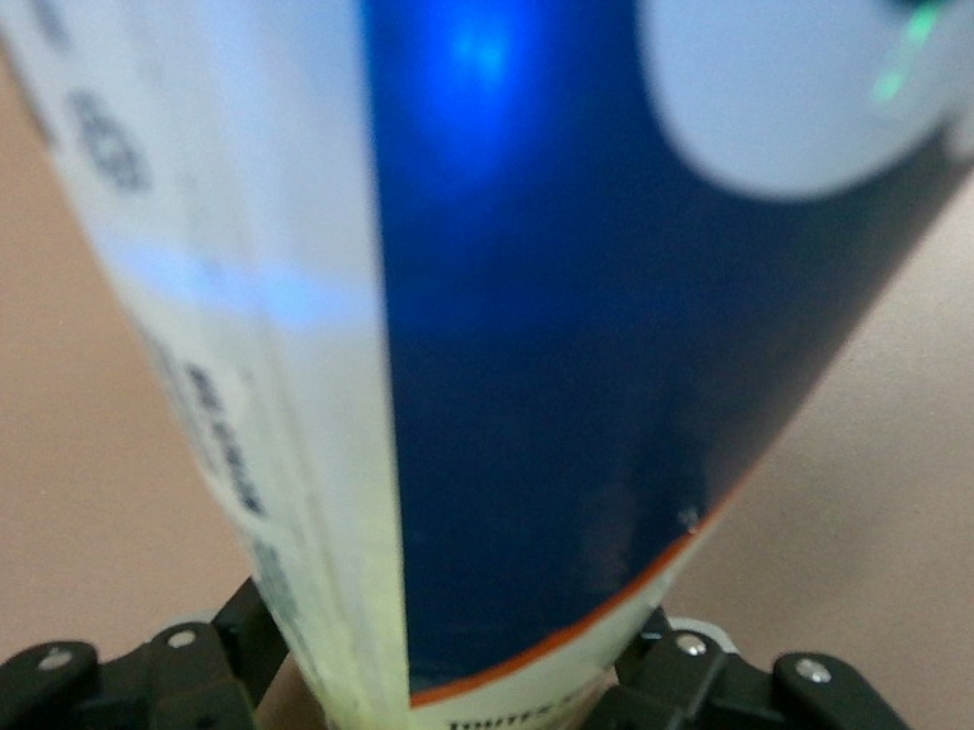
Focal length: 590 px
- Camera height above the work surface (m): 0.171
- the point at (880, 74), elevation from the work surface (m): 0.156
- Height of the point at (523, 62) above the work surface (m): 0.156
